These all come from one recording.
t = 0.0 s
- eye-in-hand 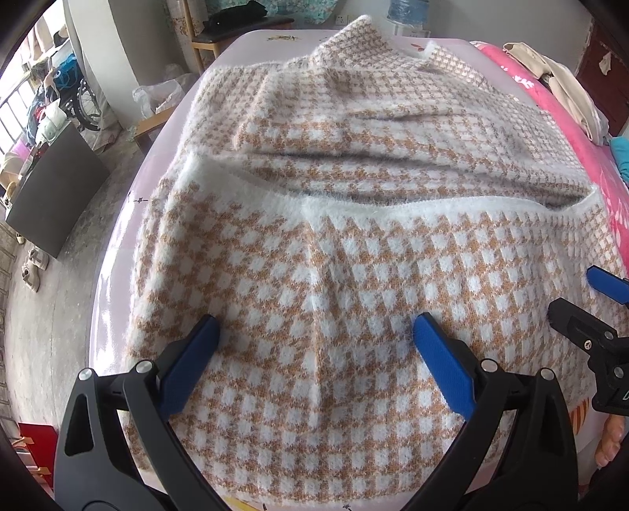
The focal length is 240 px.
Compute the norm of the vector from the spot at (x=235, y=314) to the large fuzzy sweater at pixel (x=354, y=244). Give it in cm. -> 6.7 cm
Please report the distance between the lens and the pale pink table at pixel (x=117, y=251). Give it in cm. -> 14.4 cm
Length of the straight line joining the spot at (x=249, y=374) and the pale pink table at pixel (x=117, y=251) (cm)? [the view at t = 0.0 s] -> 14.6 cm
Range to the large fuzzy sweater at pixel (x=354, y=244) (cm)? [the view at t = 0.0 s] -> 11.6 cm
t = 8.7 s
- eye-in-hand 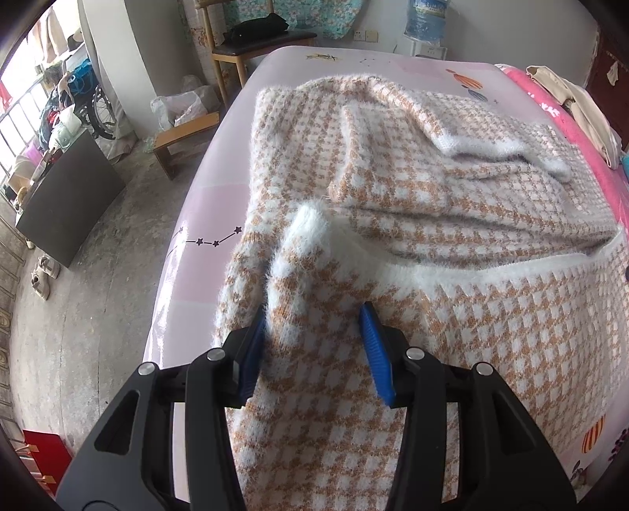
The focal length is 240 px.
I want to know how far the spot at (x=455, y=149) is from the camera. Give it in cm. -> 14.6 cm
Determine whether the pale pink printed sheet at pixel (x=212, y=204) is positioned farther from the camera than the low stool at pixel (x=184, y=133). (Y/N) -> N
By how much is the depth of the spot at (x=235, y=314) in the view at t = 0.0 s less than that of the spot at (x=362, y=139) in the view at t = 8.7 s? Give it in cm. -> 3.5 cm
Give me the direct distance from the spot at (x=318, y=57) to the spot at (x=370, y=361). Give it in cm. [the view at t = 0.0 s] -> 30.3 cm
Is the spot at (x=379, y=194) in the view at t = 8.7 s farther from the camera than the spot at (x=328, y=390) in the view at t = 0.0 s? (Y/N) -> Y
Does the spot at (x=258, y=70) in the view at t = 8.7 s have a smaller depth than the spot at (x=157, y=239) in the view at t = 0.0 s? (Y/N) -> N
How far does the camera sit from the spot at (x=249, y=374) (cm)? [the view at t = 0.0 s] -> 9.8 cm
